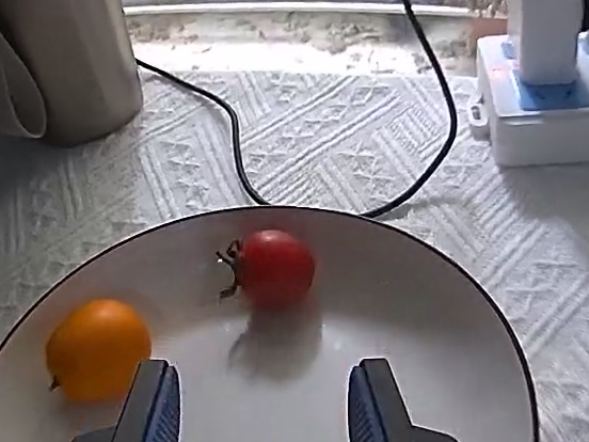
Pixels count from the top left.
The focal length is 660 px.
**Question:** Would rotating the camera to the right push the orange fruit @ 97,348 further from the centre of view?
A. yes
B. no
**Answer:** A

**Question:** Cutting a strip off one side of this photo to lose the red cherry tomato @ 274,266 but keep the orange fruit @ 97,348, which side should I cut, left or right?
A. left
B. right
**Answer:** B

**Question:** Rotate this image 180 degrees: would the orange fruit @ 97,348 then appear higher than the red cherry tomato @ 274,266?
A. no
B. yes
**Answer:** B

